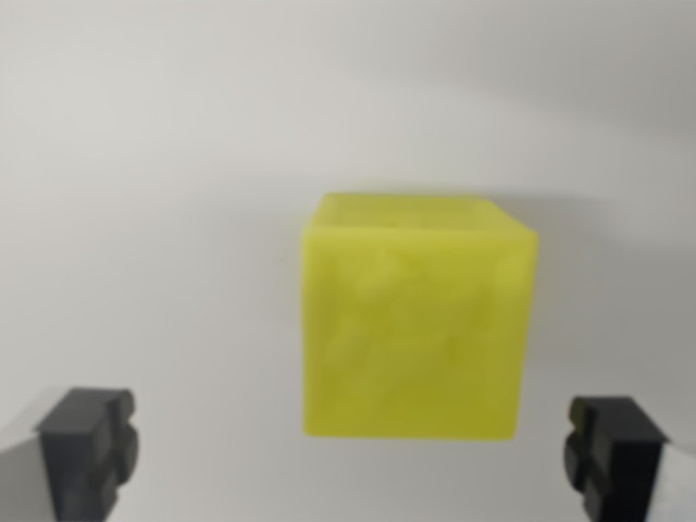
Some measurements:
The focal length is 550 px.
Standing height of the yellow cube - 0.053 m
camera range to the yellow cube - 0.131 m
